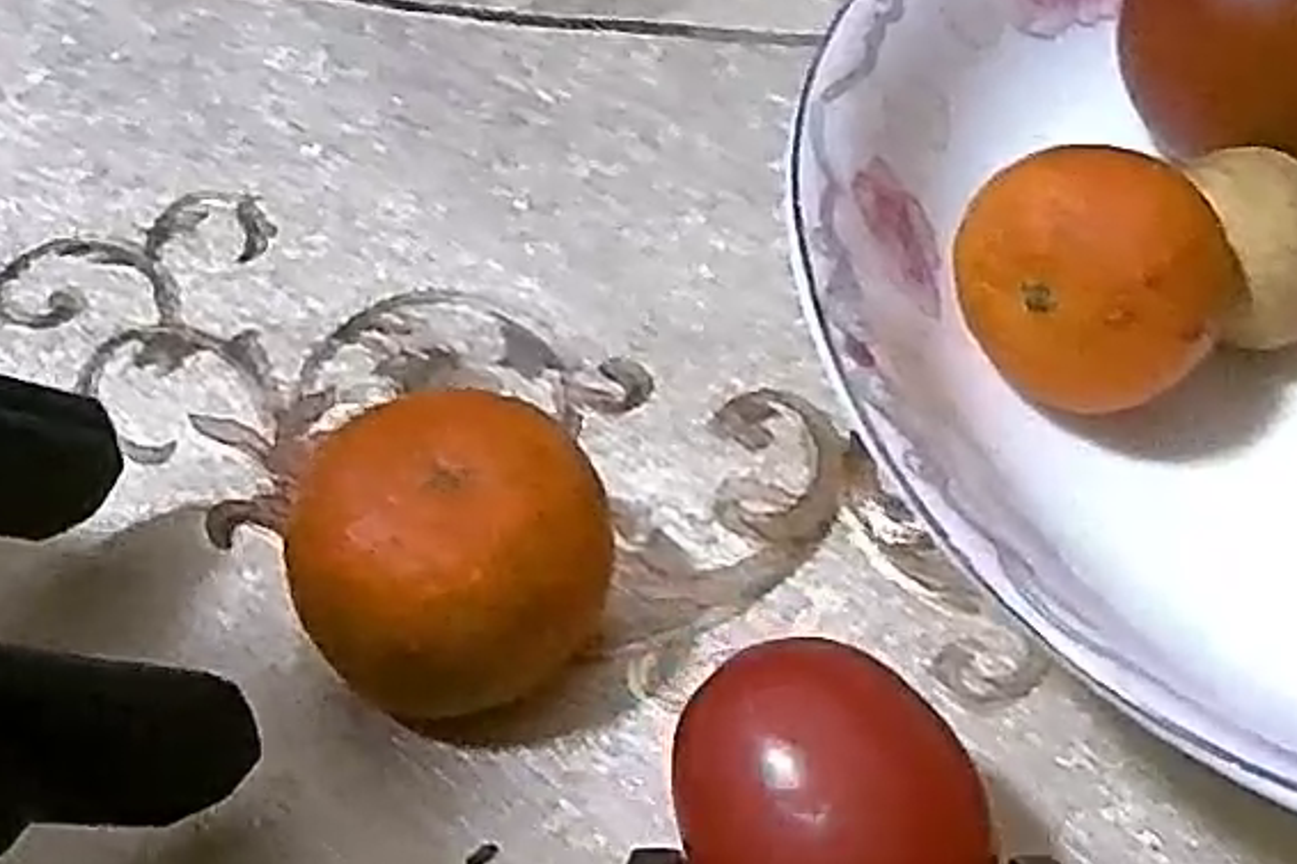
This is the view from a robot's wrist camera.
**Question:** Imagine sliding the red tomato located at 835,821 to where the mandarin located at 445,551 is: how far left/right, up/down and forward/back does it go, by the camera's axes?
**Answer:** 3.9cm to the left; 2.0cm up; 3.0cm forward

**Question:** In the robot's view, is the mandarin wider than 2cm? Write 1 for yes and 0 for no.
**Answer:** 1

